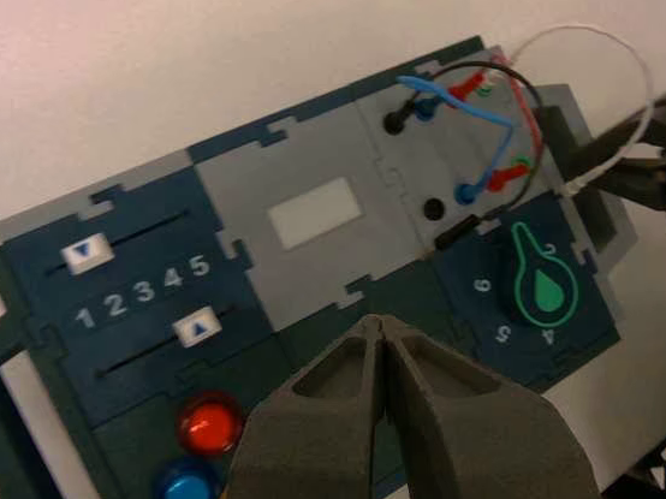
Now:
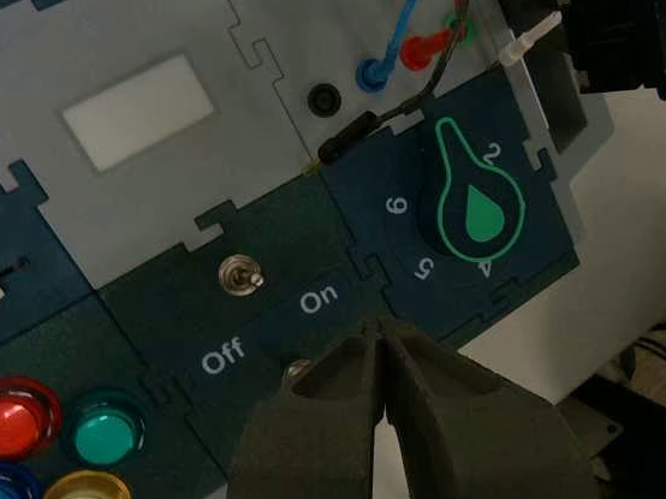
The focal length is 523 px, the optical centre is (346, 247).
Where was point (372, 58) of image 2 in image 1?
[466, 183]
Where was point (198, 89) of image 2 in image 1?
[353, 199]
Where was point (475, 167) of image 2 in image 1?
[540, 257]
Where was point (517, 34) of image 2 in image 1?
[568, 175]
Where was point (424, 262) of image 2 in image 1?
[503, 329]
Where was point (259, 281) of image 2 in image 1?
hidden
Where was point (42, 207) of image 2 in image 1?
[248, 272]
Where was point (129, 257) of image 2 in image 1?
[300, 310]
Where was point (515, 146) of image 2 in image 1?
[565, 246]
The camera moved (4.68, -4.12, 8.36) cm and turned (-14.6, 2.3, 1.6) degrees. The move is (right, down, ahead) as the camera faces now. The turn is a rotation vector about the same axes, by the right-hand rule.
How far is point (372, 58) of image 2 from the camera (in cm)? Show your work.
Match in image 1: (466, 183)
Lens distortion: small
With the camera's turn undone = (466, 183) rotated by (14.6, -2.3, -1.6) degrees = (447, 38)
Parallax in x = 447 - 372 = 75 px
Pixels from centre = 447 - 346 = 101 px
Depth = (focal length * move right - pixels from centre * move ahead) / parallax = (523 * 4.68 - 101 * 8.36) / 75 = (2447.64 - 844.36) / 75 = 1603.28 / 75 = 21.4 cm
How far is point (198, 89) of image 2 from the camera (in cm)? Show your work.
Match in image 1: (353, 199)
Lens distortion: small
With the camera's turn undone = (353, 199) rotated by (14.6, -2.3, -1.6) degrees = (328, 58)
Parallax in x = 328 - 198 = 130 px
Pixels from centre = 328 - 346 = -18 px
Depth = (focal length * move right - pixels from centre * move ahead) / parallax = (523 * 4.68 - (-18) * 8.36) / 130 = (2447.64 - (-150.48)) / 130 = 2598.12 / 130 = 20.0 cm
